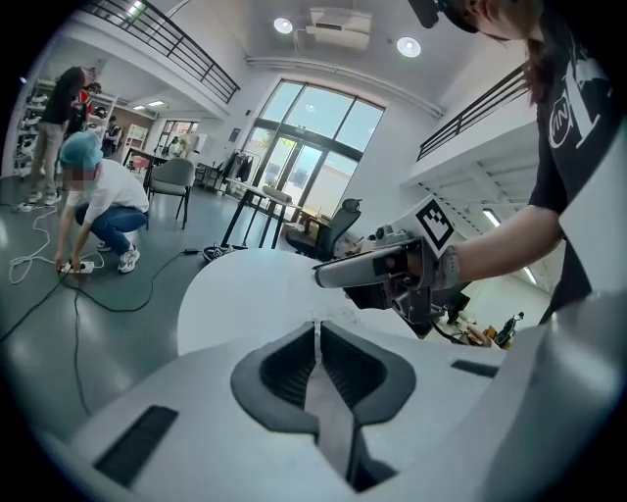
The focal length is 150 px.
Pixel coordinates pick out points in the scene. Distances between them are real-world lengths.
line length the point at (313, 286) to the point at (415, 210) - 0.27 m.
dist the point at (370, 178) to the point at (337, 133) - 1.65 m.
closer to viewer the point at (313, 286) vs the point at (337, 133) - The point at (313, 286).
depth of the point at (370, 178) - 3.46 m.
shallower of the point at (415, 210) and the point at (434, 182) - The point at (415, 210).
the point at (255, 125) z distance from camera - 3.76 m.
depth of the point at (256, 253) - 0.35 m.
